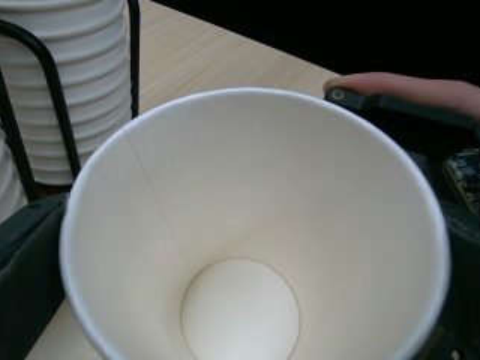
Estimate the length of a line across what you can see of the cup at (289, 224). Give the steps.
Real span ≈ 7.7 cm
Edge pixels: (63, 224), (443, 224)
Span in pixels = 443 - 63 = 380 px
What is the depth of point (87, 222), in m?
0.074
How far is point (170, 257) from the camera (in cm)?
11.3
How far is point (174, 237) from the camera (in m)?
0.110
